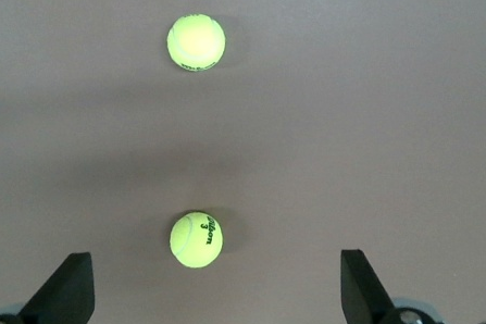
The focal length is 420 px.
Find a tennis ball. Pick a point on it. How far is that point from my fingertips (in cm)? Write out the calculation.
Where the fingertips would meet: at (217, 258), depth ≈ 16.4 cm
Tennis ball: at (195, 236), depth ≈ 51.7 cm
Forward = object depth - fingertip depth = 51.7 - 16.4 = 35.3 cm
Right of the fingertips ≈ -5.1 cm
Down from the fingertips ≈ 10.2 cm
Straight-line distance = √(forward² + right² + down²) = √(35.3² + (-5.1)² + 10.2²) = 37.1 cm
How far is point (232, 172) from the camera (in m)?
0.56
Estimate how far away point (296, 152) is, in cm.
55.9
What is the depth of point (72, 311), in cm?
13.1
